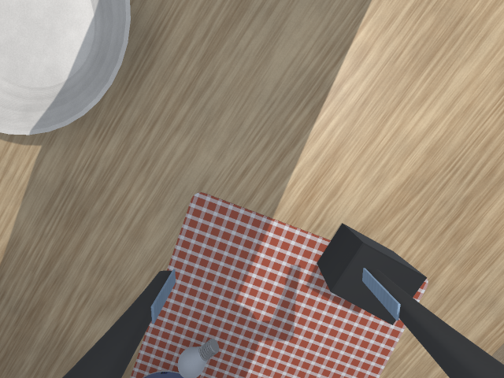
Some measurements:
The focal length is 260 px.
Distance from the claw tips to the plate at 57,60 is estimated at 21.5 centimetres.
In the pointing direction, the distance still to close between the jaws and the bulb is 8.1 centimetres.
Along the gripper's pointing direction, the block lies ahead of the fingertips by 4.9 centimetres.
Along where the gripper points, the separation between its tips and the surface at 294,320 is 9.4 centimetres.
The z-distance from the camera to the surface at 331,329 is 21.9 centimetres.
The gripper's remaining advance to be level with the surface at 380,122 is 9.2 centimetres.
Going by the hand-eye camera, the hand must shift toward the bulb down.
